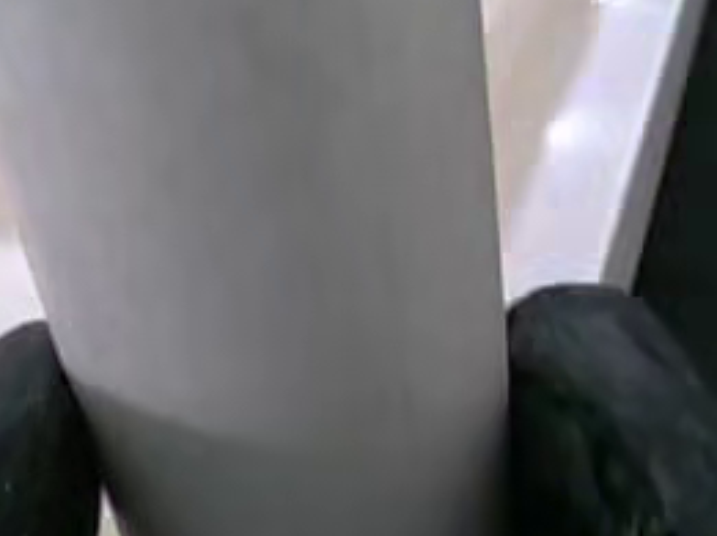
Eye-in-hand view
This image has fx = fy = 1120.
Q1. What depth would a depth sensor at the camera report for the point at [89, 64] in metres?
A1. 0.064 meters, roughly.

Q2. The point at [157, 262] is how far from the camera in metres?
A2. About 0.069 meters.

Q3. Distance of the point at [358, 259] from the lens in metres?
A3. Its depth is about 0.070 meters.

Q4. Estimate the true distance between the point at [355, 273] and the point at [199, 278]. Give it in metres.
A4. Straight line: 0.010 meters.

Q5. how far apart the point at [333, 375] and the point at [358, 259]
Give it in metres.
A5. Approximately 0.008 meters.

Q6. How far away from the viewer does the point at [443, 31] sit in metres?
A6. I'd say 0.069 meters.

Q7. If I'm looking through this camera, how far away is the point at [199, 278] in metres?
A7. Roughly 0.069 meters.

